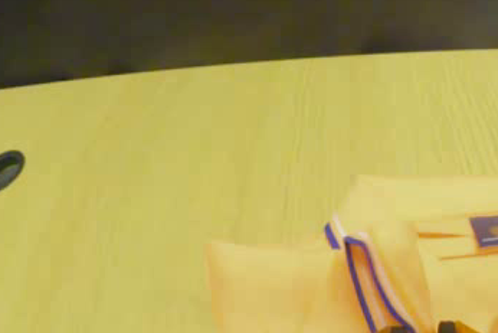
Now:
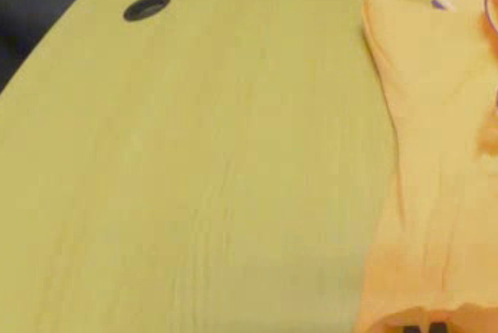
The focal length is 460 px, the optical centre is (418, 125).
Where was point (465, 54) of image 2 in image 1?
out of view
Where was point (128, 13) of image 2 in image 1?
out of view
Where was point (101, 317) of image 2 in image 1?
out of view
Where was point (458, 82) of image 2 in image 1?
out of view
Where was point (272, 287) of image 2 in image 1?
out of view
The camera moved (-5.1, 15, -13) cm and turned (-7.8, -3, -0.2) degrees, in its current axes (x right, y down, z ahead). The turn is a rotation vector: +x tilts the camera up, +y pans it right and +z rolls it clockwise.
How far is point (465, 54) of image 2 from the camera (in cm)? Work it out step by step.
Same point in image 1: out of view, so can't triangulate
Estimated depth ≈ 32.3 cm
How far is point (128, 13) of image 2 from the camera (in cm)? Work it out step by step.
Same point in image 1: out of view, so can't triangulate
Estimated depth ≈ 41.7 cm
